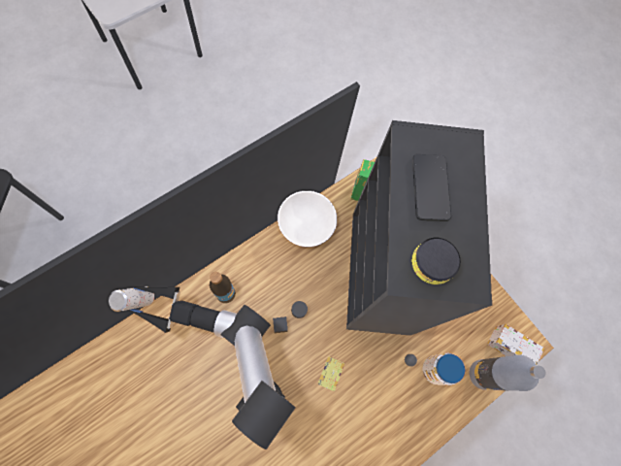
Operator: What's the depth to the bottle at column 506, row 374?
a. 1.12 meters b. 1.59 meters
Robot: a
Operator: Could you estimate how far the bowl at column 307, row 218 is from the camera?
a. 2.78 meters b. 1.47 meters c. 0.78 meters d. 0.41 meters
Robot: b
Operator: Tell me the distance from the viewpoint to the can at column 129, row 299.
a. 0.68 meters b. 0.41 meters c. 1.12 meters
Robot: c
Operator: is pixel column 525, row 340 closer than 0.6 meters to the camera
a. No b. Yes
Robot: a
